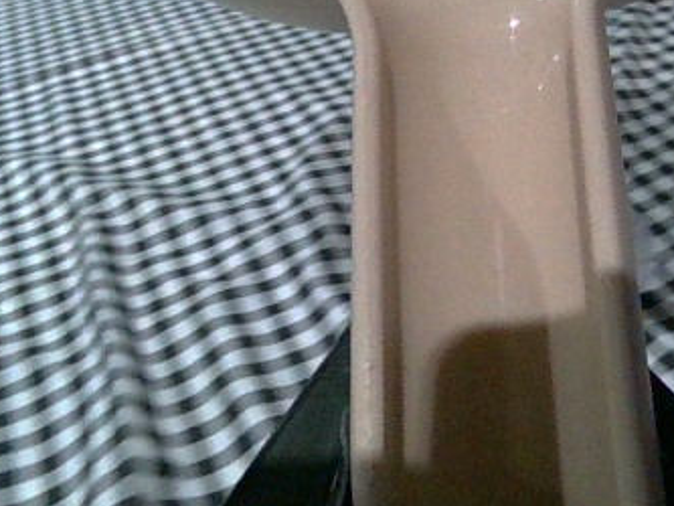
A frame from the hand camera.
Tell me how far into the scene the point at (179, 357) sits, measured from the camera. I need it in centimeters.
About 45 centimeters from the camera.
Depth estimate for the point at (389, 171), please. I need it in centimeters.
9 centimeters from the camera.
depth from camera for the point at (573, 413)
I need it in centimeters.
Looks like 8 centimeters.
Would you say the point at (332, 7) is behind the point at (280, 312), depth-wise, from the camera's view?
No
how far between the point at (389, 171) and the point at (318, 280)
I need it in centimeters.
That's roughly 39 centimeters.
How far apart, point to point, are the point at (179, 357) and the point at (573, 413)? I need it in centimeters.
Somewhere around 39 centimeters.
